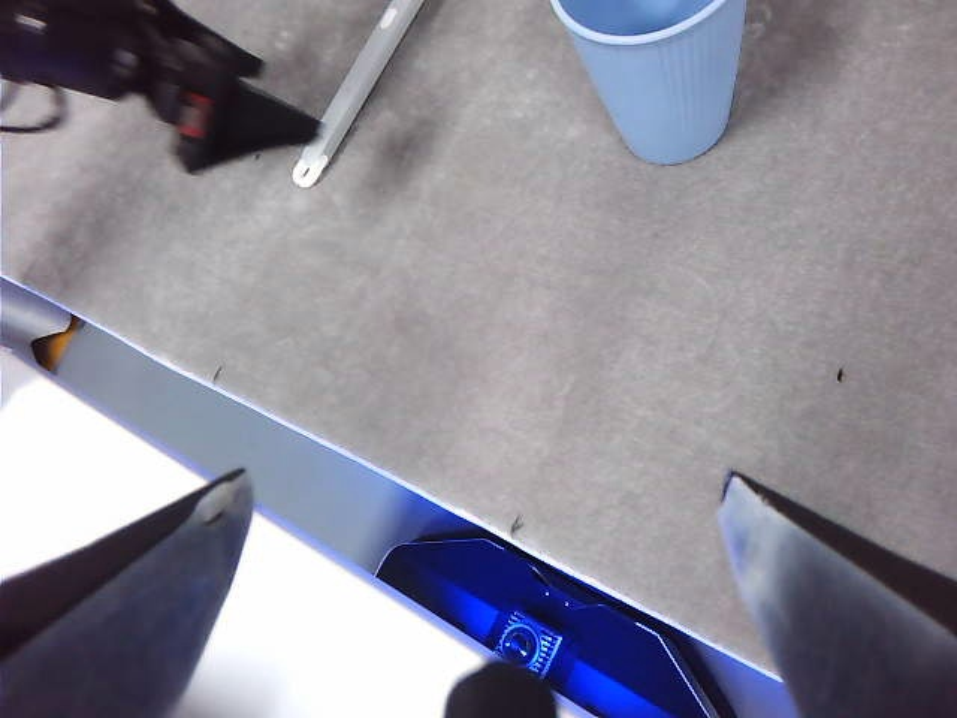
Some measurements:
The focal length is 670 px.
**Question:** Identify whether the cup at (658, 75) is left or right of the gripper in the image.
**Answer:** That's right.

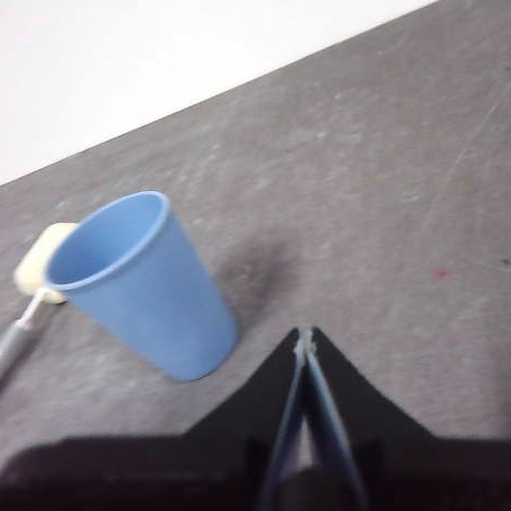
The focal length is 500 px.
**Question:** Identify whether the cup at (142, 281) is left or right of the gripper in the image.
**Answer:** That's left.

